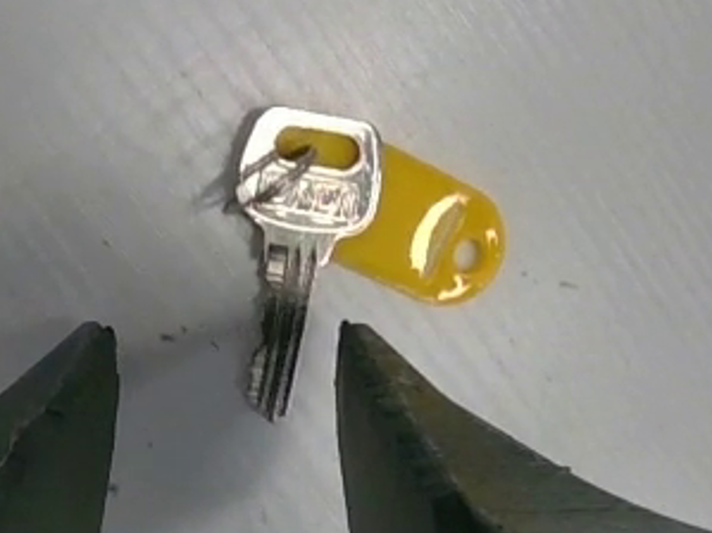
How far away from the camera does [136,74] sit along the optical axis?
0.146 m

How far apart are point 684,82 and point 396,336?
0.074 meters

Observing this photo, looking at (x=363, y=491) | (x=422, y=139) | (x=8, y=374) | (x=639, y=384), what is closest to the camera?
(x=363, y=491)

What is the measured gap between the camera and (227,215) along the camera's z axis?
0.155 meters

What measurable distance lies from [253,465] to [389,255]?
0.043m

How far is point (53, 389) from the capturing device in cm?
10.7

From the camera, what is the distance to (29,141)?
0.141 meters

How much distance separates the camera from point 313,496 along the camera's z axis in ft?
0.549

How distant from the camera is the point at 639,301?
0.612 ft

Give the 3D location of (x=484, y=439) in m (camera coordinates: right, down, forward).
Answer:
(0.013, 0.018, 0.100)

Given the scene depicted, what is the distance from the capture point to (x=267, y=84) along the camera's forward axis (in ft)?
0.506

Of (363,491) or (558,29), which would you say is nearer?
(363,491)

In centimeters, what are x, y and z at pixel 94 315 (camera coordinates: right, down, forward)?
(-4.3, 0.8, 14.9)

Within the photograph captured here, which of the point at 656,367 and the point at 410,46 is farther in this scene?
the point at 656,367

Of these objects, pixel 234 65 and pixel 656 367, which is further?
pixel 656 367

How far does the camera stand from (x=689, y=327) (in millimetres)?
192

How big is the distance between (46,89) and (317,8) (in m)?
0.047

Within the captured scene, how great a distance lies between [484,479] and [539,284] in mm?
94

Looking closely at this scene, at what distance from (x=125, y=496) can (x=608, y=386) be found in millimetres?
93

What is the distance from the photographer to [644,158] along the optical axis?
0.600ft

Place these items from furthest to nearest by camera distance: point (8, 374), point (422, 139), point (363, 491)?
1. point (422, 139)
2. point (8, 374)
3. point (363, 491)

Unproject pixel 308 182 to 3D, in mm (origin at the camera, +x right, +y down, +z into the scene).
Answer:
(-8, -14, 156)
